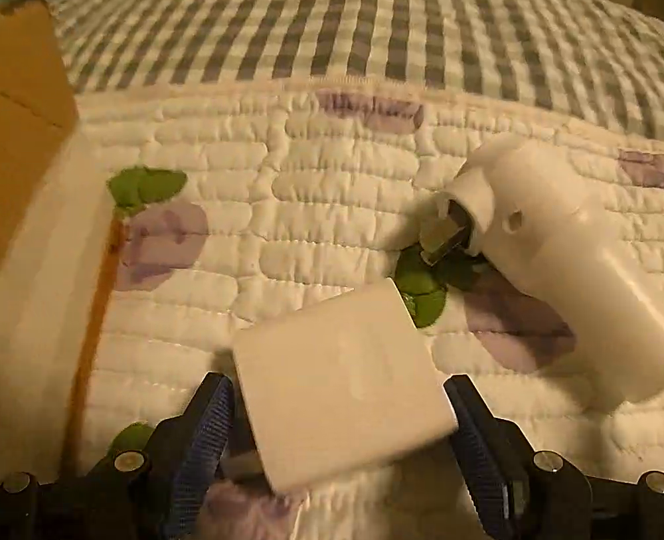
### Tell me the distance from the viewpoint to the spot at 60,103. Answer in metres.
0.095 meters

### The spot at 285,297 — depth? Answer in metres.
0.134 meters

### What's the distance from my viewpoint to the flat white box at 344,388? Answer in metres.
0.100 meters

### Distance of the spot at 492,58 from the lens? Answer in metres.
0.176 meters

### Compute the depth of the floral quilt at 324,169 in camera coordinates. Answer in metres.
0.151 meters

